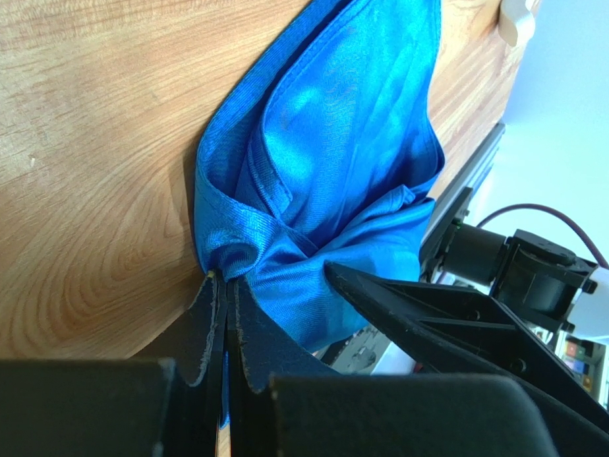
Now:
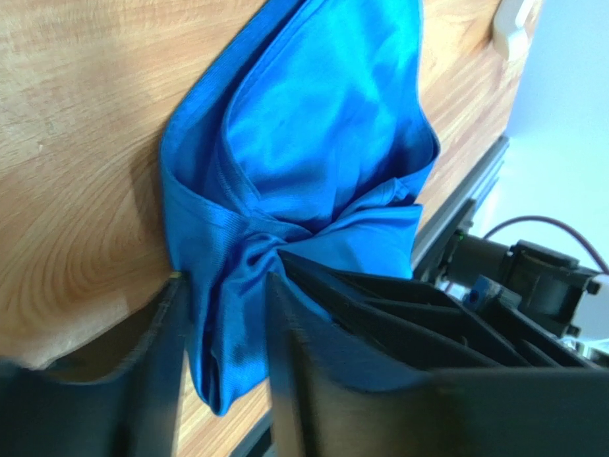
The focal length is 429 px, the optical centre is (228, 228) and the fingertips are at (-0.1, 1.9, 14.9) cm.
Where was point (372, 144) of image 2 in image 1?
[383, 154]
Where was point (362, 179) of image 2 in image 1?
[370, 189]
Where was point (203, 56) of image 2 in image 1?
[215, 50]
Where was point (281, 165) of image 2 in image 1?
[303, 171]
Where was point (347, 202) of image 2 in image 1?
[355, 211]
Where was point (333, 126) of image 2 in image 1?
[351, 135]
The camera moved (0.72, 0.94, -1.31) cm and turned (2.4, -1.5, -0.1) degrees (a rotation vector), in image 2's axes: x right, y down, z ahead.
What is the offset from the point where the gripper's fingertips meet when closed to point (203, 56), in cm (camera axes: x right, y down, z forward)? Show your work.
Same point in image 1: (215, 50)
Lens distortion: small
Without the rotation = (215, 50) rotated by (-2.4, 1.5, 0.1) degrees = (227, 71)
Shift in x = 227 - 203 = 24 px
Pixels from centre = 227 - 228 = -1 px
Depth = (focal length × move right - pixels from centre × move ahead) / shift = (429 × 0.72 - (-1) × (-1.31)) / 24 = (308.88 - 1.31) / 24 = 307.57 / 24 = 12.8 cm
Right of the camera = (x - centre x) × depth / focal length = (203 - 228) × 12.8 / 429 = -0.7 cm
Down from the camera = (y - centre y) × depth / focal length = (56 - 228) × 12.8 / 429 = -5.1 cm
Offset = (right, down, depth) - fingertips = (-0.7, -5.1, 12.8) - (-0.1, 1.9, 14.9) = (-0.6, -7.0, -2.1) cm
Between the fingers? no
